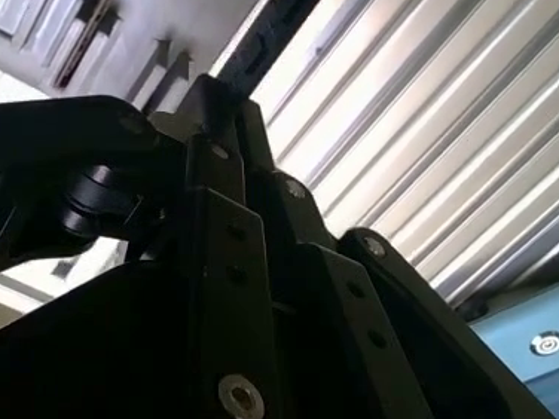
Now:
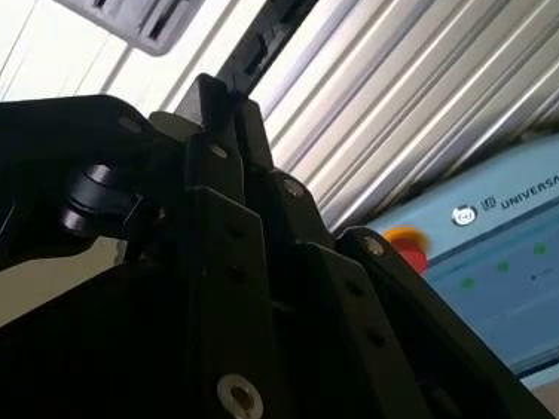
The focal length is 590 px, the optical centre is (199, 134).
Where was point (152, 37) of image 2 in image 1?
hidden
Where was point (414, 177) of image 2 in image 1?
[476, 286]
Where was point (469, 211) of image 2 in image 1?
[553, 339]
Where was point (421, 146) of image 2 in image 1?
[489, 249]
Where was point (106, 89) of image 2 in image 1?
hidden
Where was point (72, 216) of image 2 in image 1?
on the gripper
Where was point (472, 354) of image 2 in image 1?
on the gripper
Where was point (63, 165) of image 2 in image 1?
on the gripper
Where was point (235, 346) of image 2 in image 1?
on the gripper
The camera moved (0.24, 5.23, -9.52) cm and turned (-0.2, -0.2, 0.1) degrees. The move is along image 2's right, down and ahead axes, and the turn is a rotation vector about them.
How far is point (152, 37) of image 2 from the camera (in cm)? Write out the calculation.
Match in image 1: hidden, so can't triangulate
Estimated depth: about 34.3 cm
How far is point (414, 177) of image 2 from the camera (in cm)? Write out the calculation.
Match in image 1: (476, 286)
Lens distortion: small
Corrected for the turn = (476, 286) rotated by (0.2, 0.2, -0.1) degrees = (479, 284)
Disparity in y = 284 - 177 = 107 px
Pixels from centre = 284 - 134 = 150 px
Depth = (focal length * move down - pixels from centre * move ahead) / disparity = (590 * 5.23 - 150 * (-9.52)) / 107 = (3085.7 - (-1428)) / 107 = 4513.7 / 107 = 42.2 cm
